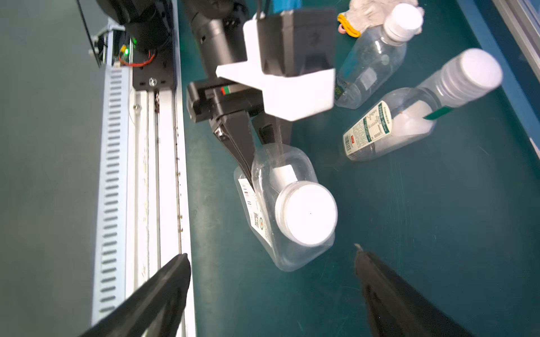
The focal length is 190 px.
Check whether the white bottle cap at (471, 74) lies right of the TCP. Yes.
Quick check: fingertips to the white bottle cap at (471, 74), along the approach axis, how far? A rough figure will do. 5in.
